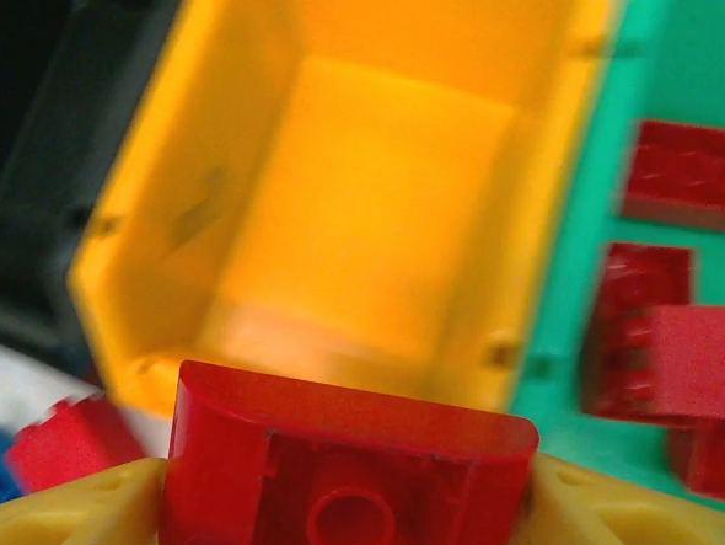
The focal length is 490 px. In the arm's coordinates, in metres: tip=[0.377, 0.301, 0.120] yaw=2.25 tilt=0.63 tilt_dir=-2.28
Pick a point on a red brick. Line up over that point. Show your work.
Red brick: at (344, 486)
Going straight down, the gripper lands at: (335, 483)
Gap right in the picture ≈ 0.005 m
Gap up in the picture ≈ 0.004 m
Picture right, in the arm's axes = (cos(yaw), sin(yaw)) = (cos(2.25), sin(2.25)) = (-0.628, 0.778)
Picture up, in the arm's axes = (-sin(yaw), cos(yaw)) = (-0.778, -0.628)
Move = gap right × picture right + gap up × picture up = 0.005 × (-0.628, 0.778) + 0.004 × (-0.778, -0.628) = (-0.006, 0.001) m
Target = tip + move = (0.377, 0.301) + (-0.006, 0.001) = (0.371, 0.302) m
Length of the move = √((-0.006)² + 0.001²) = 0.006 m
Lined up to begin with (within 0.02 m)? 0.006 < 0.02, so yes
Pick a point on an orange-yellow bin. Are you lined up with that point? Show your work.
Orange-yellow bin: at (123, 234)
Going straight down, the gripper lands at: (335, 483)
Gap right in the picture ≈ -0.063 m
Gap up in the picture ≈ 0.062 m
Picture right, in the arm's axes = (cos(yaw), sin(yaw)) = (cos(2.25), sin(2.25)) = (-0.628, 0.778)
Picture up, in the arm's axes = (-sin(yaw), cos(yaw)) = (-0.778, -0.628)
Move = gap right × picture right + gap up × picture up = -0.063 × (-0.628, 0.778) + 0.062 × (-0.778, -0.628) = (-0.009, -0.088) m
Target = tip + move = (0.377, 0.301) + (-0.009, -0.088) = (0.368, 0.213) m
Length of the move = √((-0.009)² + (-0.088)²) = 0.088 m
Lined up (within 0.02 m)? 0.088 ≥ 0.02, so no
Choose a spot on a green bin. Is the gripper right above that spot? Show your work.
Green bin: at (676, 49)
Going straight down, the gripper lands at: (335, 483)
Gap right in the picture ≈ 0.102 m
Gap up in the picture ≈ 0.122 m
Picture right, in the arm's axes = (cos(yaw), sin(yaw)) = (cos(2.25), sin(2.25)) = (-0.628, 0.778)
Picture up, in the arm's axes = (-sin(yaw), cos(yaw)) = (-0.778, -0.628)
Move = gap right × picture right + gap up × picture up = 0.102 × (-0.628, 0.778) + 0.122 × (-0.778, -0.628) = (-0.159, 0.003) m
Target = tip + move = (0.377, 0.301) + (-0.159, 0.003) = (0.218, 0.304) m
Length of the move = √((-0.159)² + 0.003²) = 0.159 m
Lined up (within 0.02 m)? 0.159 ≥ 0.02, so no
